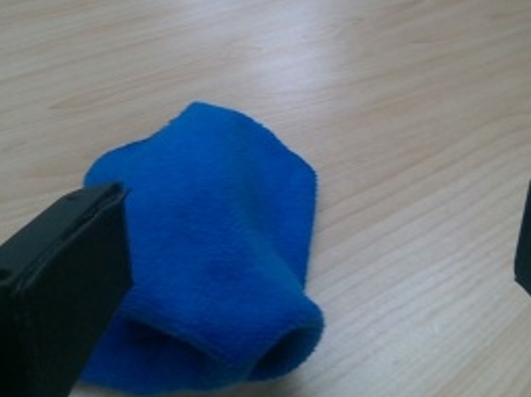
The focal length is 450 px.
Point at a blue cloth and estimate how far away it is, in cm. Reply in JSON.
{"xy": [217, 323], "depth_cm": 14.0}
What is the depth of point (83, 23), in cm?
36.1
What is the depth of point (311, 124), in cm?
29.1
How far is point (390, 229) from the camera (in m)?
0.239
